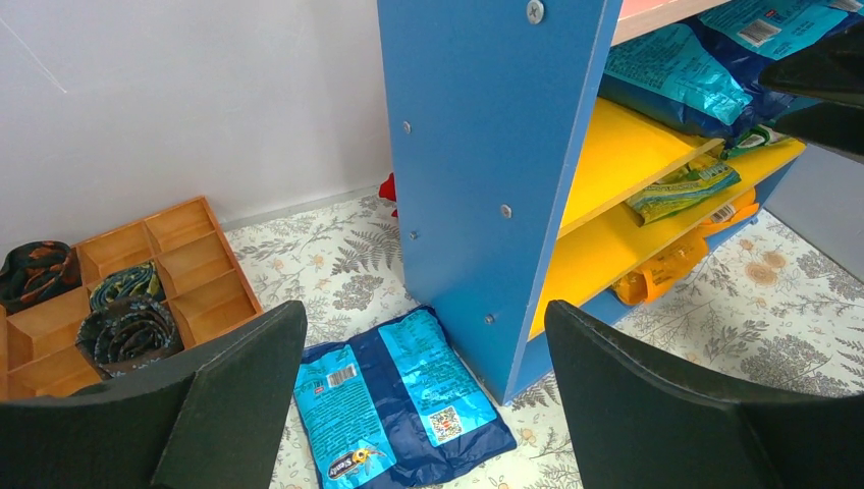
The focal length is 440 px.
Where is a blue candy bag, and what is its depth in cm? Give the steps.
Position in the image: (403, 423)
Edge pixels: (308, 440), (473, 379)
Size in the image = √((473 - 308)² + (440 - 379)²) = 176 px
Physical size ≈ 17.9 cm
Depth = focal length × physical size / size in the image = 440 × 17.9 / 176 = 44.7 cm
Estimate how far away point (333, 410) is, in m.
0.443
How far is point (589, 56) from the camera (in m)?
0.191
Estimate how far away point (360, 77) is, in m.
0.606
